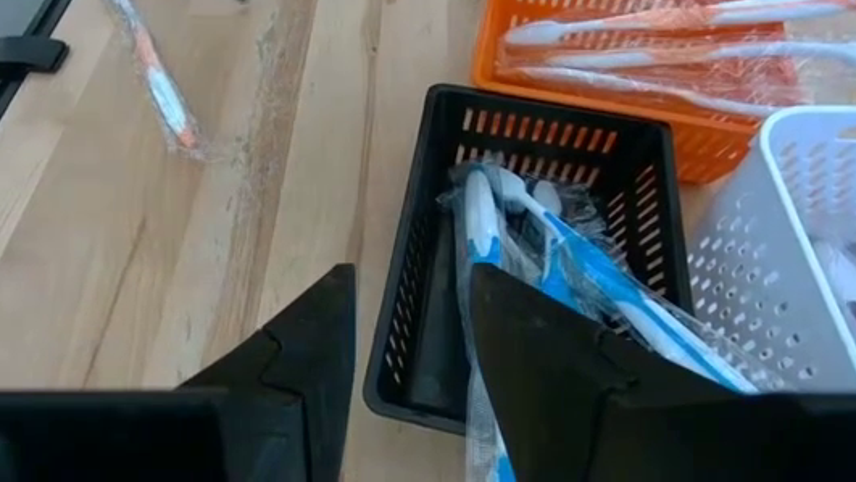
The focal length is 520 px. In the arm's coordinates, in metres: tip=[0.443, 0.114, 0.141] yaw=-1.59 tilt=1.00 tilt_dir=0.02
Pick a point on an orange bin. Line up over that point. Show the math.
Orange bin: pixel (648, 39)
Spot straight below the gripper: (405, 431)
Gap right in the picture: about 0.139 m
Gap up in the picture: about 0.184 m
Picture right, in the arm's axes = (cos(yaw), sin(yaw)) = (cos(-1.59), sin(-1.59)) = (-0.019, -1.000)
Picture up, in the arm's axes = (-sin(yaw), cos(yaw)) = (1.000, -0.019)
Move = gap right * picture right + gap up * picture up = 0.139 * (-0.019, -1.000) + 0.184 * (1.000, -0.019) = (0.181, -0.142) m
Target = tip + move = (0.443, 0.114) + (0.181, -0.142) = (0.624, -0.028) m
Distance to move = sqrt(0.181^2 + (-0.142)^2) = 0.230 m
Lined up before moving (within 0.02 m)? 0.230 >= 0.02, so no
